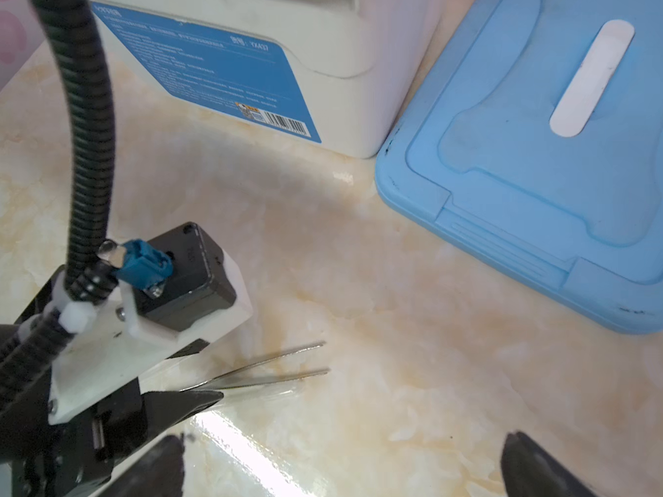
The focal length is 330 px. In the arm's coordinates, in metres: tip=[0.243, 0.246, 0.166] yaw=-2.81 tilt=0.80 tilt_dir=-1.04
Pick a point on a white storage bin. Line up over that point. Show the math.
White storage bin: pixel (293, 48)
Where the gripper would land: (382, 407)
Gap right in the image ≈ -0.034 m
Gap up in the image ≈ 0.191 m
Image right, in the arm's axes = (cos(yaw), sin(yaw)) = (cos(-2.81), sin(-2.81)) = (-0.946, -0.326)
Image up, in the arm's axes = (-sin(yaw), cos(yaw)) = (0.326, -0.946)
Move = gap right × image right + gap up × image up = -0.034 × (-0.946, -0.326) + 0.191 × (0.326, -0.946) = (0.094, -0.170) m
New position = tip + move = (0.243, 0.246) + (0.094, -0.170) = (0.337, 0.076) m
Distance to move = √(0.094² + (-0.170)²) = 0.194 m
Lined up before moving (within 0.02 m)? 0.194 ≥ 0.02, so no
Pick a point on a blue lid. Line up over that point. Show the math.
Blue lid: pixel (602, 215)
Where the gripper would land: (382, 407)
Gap right in the image ≈ 0.165 m
Gap up in the image ≈ 0.122 m
Image right, in the arm's axes = (cos(yaw), sin(yaw)) = (cos(-2.81), sin(-2.81)) = (-0.946, -0.326)
Image up, in the arm's axes = (-sin(yaw), cos(yaw)) = (0.326, -0.946)
Move = gap right × image right + gap up × image up = 0.165 × (-0.946, -0.326) + 0.122 × (0.326, -0.946) = (-0.116, -0.169) m
New position = tip + move = (0.243, 0.246) + (-0.116, -0.169) = (0.127, 0.077) m
Distance to move = √((-0.116)² + (-0.169)²) = 0.205 m
Lined up before moving (within 0.02 m)? 0.205 ≥ 0.02, so no
